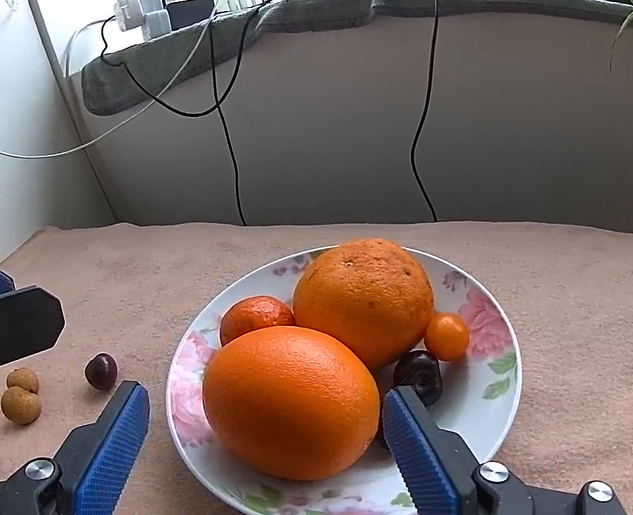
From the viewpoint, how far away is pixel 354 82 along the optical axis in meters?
0.398

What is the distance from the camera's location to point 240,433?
0.143m

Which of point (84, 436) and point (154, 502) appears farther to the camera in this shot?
point (154, 502)

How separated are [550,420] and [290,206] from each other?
395 millimetres

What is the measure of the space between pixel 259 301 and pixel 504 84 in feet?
1.114

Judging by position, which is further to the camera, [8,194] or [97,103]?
[97,103]

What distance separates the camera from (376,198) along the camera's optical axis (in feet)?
1.530

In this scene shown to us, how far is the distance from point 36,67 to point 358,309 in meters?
0.579

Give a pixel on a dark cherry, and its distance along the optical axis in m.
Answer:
[101,371], 0.224 m

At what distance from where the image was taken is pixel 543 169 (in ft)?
1.284

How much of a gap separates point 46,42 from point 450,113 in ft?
1.855

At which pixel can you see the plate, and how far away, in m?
[499, 389], 0.163 m

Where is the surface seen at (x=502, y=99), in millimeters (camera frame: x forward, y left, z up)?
(365, -197, 165)

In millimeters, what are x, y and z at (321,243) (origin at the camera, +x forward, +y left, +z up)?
(328, -4, 12)

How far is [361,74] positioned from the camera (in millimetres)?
390

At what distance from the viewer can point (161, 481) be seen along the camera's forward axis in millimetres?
172

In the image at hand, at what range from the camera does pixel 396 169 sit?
43.9 cm

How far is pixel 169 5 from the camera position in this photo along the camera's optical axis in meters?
0.435

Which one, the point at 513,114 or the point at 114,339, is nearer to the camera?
the point at 114,339
